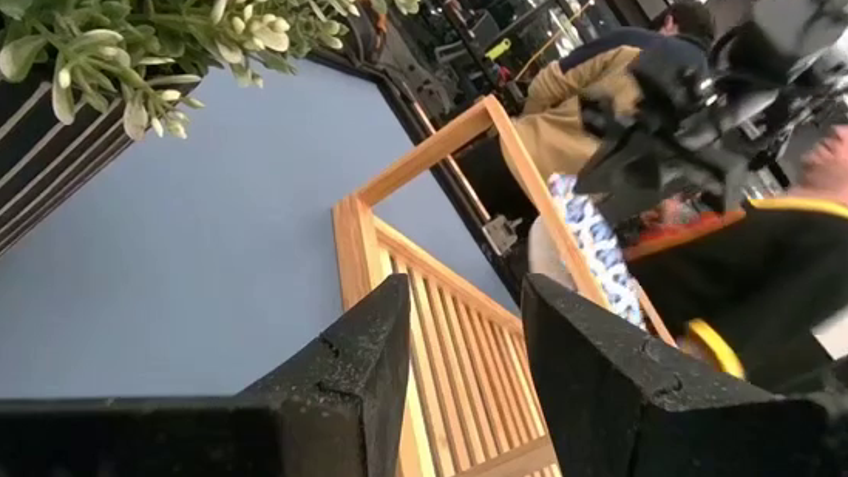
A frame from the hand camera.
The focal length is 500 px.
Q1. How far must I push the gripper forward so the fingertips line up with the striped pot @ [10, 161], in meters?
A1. approx. 0.022 m

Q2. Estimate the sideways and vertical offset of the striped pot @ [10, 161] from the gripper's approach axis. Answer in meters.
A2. left: 0.112 m, up: 0.025 m

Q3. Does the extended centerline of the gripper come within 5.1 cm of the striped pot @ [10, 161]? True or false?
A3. false

